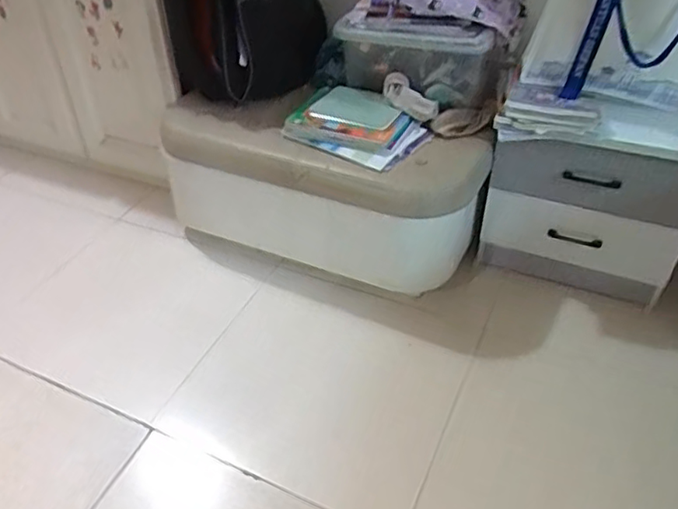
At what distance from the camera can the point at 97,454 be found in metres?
1.25

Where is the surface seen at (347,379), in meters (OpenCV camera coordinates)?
(0.020, 0.320, 1.563)

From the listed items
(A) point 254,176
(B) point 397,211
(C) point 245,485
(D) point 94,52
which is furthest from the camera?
(D) point 94,52

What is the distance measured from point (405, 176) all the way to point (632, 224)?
1.729ft

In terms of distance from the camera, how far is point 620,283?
154.7 cm

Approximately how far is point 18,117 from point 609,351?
2066 mm

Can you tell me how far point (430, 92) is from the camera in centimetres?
157.8

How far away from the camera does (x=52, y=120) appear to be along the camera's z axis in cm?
207.9

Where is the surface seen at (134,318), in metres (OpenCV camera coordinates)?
(-0.651, 0.205, 1.894)

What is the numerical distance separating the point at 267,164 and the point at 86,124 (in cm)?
85.5

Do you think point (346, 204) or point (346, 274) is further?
point (346, 274)

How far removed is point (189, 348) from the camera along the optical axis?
1846 mm

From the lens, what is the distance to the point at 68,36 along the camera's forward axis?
1837 mm

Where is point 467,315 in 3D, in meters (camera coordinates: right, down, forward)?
(0.319, 0.153, 1.548)

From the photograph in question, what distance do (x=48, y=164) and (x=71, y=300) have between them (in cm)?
55.6

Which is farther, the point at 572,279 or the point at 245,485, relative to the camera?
the point at 572,279

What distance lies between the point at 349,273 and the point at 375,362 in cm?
24.2

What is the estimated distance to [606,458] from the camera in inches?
52.19

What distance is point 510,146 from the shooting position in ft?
4.73

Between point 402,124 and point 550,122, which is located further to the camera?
point 402,124

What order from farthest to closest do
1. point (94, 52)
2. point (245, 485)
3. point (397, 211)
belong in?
point (94, 52) > point (397, 211) > point (245, 485)

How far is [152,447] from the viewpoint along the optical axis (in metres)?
1.30

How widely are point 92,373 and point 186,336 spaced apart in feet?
1.10
